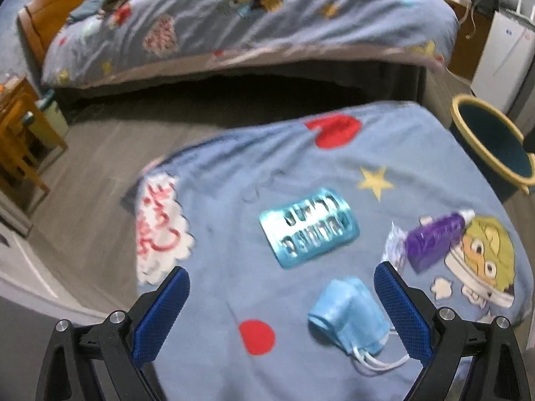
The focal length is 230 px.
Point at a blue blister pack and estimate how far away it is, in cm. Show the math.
Location: (302, 229)
Endpoints: (269, 243), (349, 207)
Span in the image = √((349 - 269)² + (243 - 207)²) = 88 px
Real span ≈ 9.9 cm
Depth = focal length × real span / span in the image = 230 × 9.9 / 88 = 25.9 cm
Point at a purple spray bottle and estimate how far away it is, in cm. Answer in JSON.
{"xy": [429, 243], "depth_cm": 20.7}
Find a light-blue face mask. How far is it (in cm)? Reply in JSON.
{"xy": [346, 312], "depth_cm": 17.7}
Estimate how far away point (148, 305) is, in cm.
7.2
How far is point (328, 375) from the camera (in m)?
0.17
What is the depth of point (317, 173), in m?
0.29
